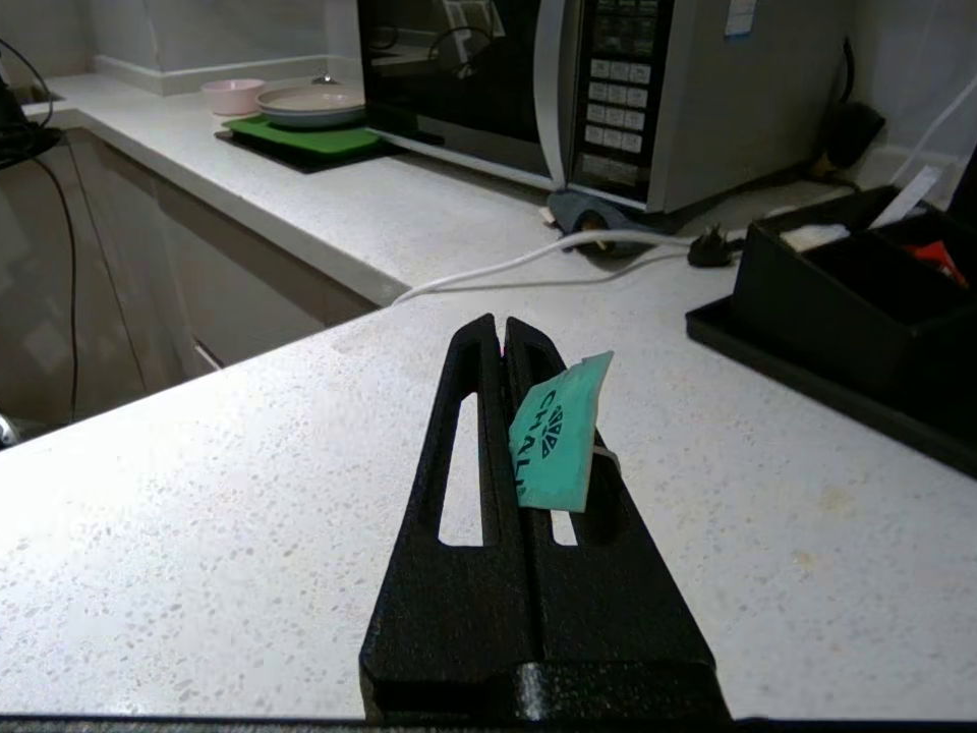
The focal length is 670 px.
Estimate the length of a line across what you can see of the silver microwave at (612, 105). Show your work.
True size ≈ 56.3 cm
Opposite edges: (367, 105), (827, 105)
Size in pixels = 827 - 367 = 460 px
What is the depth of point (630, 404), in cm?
42.8
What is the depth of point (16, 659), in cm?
28.4
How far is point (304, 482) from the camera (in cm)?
37.4
